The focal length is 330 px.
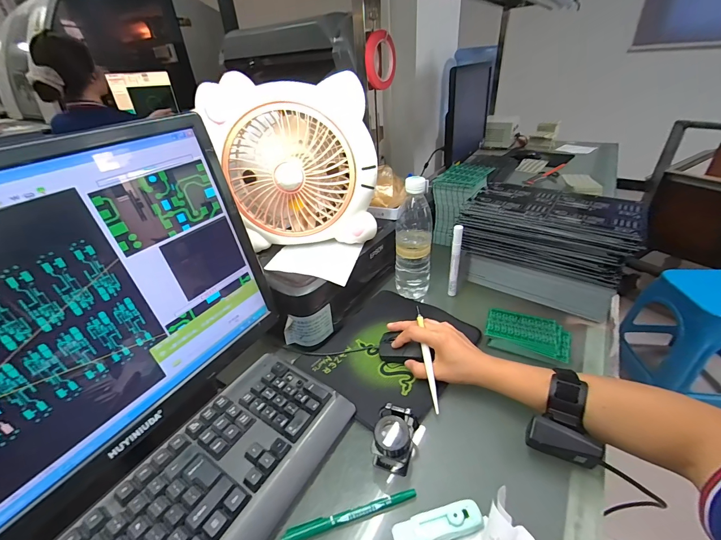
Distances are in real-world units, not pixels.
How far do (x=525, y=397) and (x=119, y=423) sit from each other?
0.45 m

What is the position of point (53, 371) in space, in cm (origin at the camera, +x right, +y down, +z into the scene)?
(-27.2, 9.1, 28.9)

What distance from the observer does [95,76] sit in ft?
4.36

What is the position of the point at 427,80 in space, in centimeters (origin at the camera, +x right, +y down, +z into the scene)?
(36.5, -103.0, 176.4)

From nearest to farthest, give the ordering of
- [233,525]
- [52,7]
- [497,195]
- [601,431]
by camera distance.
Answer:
1. [233,525]
2. [601,431]
3. [497,195]
4. [52,7]

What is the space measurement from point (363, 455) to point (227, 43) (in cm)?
254.3

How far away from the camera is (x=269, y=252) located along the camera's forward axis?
554 millimetres

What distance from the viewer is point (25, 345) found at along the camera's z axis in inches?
10.68

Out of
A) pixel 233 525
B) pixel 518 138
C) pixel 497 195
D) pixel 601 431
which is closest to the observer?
pixel 233 525

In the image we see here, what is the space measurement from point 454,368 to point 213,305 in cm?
32.4

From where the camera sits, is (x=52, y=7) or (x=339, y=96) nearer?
(x=339, y=96)

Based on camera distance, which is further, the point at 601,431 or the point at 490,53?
the point at 490,53

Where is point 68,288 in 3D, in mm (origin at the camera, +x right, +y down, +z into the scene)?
(-261, 16, 291)

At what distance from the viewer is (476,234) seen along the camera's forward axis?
1.923ft

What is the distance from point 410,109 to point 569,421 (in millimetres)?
1744

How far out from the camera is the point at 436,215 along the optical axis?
775 mm

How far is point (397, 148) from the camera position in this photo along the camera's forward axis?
1800 mm

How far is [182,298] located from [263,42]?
7.221 ft

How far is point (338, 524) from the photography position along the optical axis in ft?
1.06

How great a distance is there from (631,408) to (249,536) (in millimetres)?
405

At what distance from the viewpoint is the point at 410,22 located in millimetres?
1506

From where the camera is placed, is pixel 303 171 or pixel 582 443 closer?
pixel 582 443

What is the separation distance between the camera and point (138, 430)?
13.73 inches
